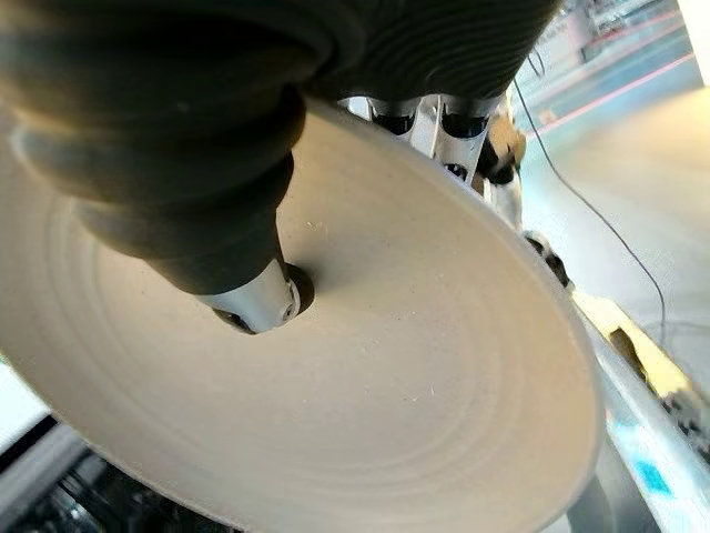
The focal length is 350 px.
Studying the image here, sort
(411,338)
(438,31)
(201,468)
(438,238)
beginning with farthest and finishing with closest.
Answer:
(201,468) → (411,338) → (438,238) → (438,31)

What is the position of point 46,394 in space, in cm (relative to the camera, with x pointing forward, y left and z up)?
(17.0, 14.0, -5.5)

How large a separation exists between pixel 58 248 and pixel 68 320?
0.120 feet

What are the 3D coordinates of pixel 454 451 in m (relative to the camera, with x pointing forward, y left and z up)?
(0.149, -0.050, -0.072)

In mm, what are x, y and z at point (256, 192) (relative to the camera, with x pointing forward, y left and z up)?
(64, 15, 16)

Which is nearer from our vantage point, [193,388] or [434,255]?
[434,255]

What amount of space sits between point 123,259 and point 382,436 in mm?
140

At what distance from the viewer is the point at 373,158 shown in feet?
0.284

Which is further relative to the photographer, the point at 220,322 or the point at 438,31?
the point at 220,322

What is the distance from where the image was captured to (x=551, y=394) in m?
0.109

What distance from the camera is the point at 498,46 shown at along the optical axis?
6.8 centimetres

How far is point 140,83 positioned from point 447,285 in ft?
0.308

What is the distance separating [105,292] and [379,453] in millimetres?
145

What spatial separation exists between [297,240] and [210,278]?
0.057 metres

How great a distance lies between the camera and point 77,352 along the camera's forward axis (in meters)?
0.167

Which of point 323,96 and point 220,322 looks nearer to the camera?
point 323,96

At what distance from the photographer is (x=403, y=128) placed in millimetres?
117

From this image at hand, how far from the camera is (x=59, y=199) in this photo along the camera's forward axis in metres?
0.130

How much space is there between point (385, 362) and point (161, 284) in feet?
0.333

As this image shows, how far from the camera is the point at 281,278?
99 millimetres

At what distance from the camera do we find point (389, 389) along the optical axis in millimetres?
154

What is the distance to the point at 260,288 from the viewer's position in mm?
89

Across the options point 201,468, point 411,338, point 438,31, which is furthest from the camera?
point 201,468
